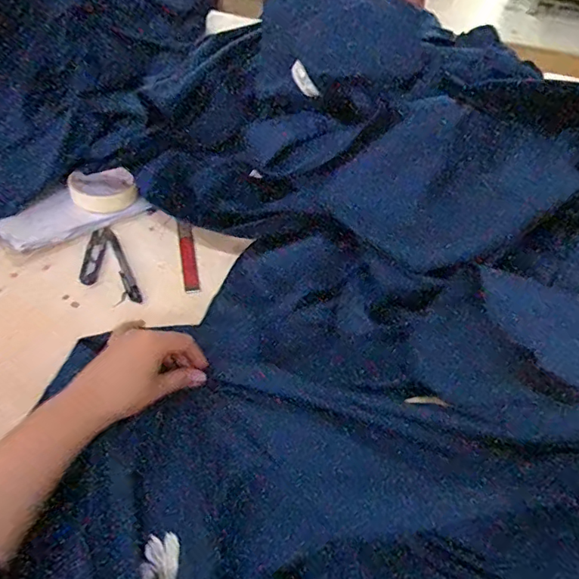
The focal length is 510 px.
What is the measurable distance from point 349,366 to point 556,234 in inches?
9.89

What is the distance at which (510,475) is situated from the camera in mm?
414

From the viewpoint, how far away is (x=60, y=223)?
24.88 inches

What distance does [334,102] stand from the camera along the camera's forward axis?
61.3 cm

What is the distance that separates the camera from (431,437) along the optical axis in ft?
1.453

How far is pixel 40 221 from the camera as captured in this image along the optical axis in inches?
24.87

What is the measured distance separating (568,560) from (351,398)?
0.204 metres

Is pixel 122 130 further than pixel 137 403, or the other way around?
pixel 122 130

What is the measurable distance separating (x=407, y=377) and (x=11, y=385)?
37.9 centimetres

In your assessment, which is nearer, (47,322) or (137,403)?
(137,403)

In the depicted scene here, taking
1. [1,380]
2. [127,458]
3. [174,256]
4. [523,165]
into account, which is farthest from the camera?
[174,256]

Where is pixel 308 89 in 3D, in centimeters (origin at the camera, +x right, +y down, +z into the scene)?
(2.4, -24.7, 62.6)

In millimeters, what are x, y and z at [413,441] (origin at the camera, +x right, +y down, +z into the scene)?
(108, 132, 442)

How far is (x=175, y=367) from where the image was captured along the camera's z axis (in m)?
0.464

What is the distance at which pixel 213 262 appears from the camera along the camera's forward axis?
2.050 ft

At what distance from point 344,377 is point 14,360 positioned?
0.327m

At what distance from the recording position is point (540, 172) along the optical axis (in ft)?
1.737

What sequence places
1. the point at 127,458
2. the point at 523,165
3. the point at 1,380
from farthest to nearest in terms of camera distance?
the point at 523,165, the point at 1,380, the point at 127,458

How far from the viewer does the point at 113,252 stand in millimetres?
619

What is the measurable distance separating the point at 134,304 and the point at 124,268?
2.30 inches

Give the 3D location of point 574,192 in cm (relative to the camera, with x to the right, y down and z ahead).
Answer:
(29.5, -10.0, 52.5)

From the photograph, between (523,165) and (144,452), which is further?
(523,165)

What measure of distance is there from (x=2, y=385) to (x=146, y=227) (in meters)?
0.262
